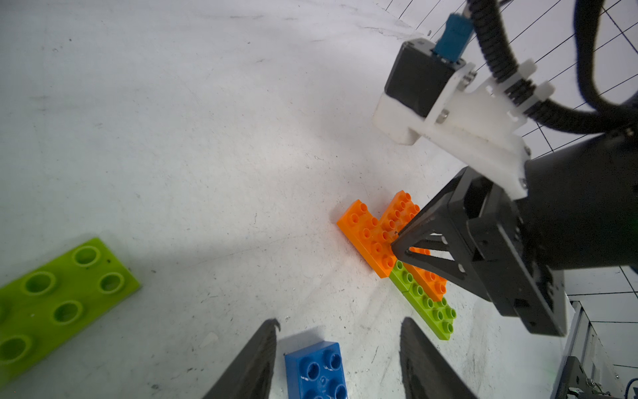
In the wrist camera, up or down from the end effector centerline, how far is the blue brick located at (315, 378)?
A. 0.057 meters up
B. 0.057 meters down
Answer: B. 0.057 meters down
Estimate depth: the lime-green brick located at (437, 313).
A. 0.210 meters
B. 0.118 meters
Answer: A. 0.210 meters
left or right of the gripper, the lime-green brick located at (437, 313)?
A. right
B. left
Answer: A. right
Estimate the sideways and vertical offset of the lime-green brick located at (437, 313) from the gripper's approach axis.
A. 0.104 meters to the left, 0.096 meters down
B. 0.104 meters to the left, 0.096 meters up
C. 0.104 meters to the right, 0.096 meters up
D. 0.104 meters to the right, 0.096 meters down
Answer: D. 0.104 meters to the right, 0.096 meters down
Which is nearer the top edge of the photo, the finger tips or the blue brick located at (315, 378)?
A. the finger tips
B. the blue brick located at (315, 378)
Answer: A. the finger tips
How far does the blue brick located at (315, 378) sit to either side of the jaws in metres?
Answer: 0.006 meters to the left
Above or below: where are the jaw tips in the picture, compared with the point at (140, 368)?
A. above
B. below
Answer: A. above
